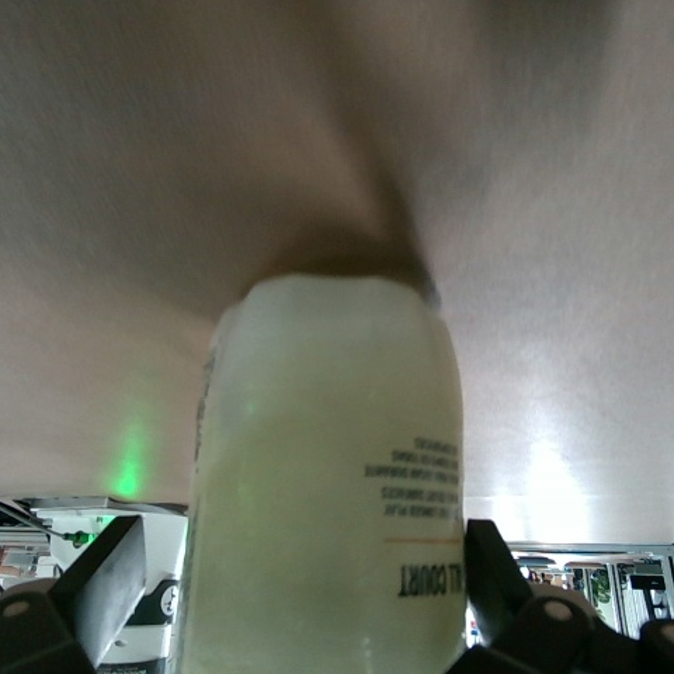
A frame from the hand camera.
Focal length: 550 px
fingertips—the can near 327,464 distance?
6.1 centimeters
